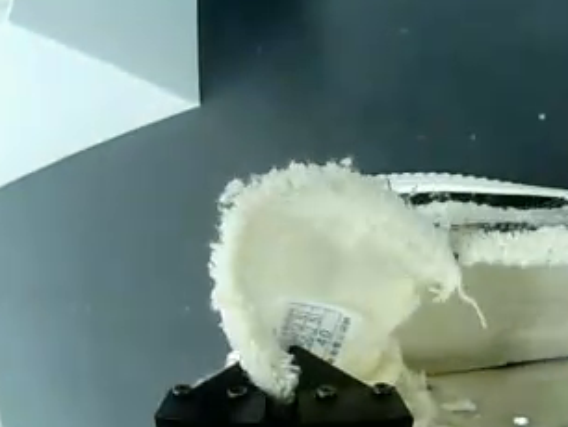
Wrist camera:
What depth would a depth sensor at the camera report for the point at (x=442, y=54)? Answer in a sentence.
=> I'd say 0.187 m.
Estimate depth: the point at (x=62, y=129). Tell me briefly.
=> About 0.236 m from the camera.
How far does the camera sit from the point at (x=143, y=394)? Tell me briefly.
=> Maybe 0.257 m.
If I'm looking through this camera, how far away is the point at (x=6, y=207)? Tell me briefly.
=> About 0.347 m from the camera.
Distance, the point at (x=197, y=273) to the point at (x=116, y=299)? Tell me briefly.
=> Roughly 0.081 m in a straight line.
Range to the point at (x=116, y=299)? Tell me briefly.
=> 0.269 m.
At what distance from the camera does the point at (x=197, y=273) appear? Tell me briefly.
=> About 0.240 m.
